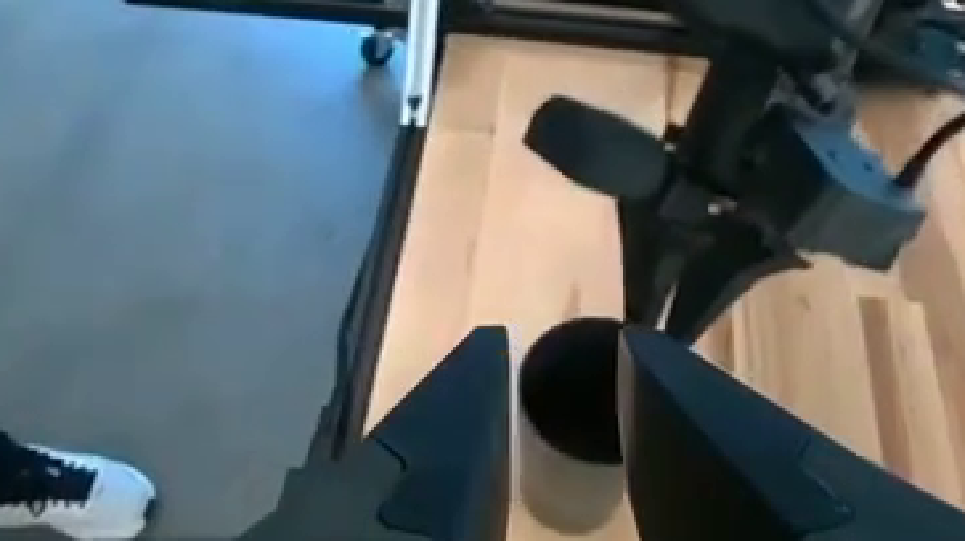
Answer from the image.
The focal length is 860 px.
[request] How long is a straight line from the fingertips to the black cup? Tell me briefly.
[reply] Looks like 35.1 centimetres.
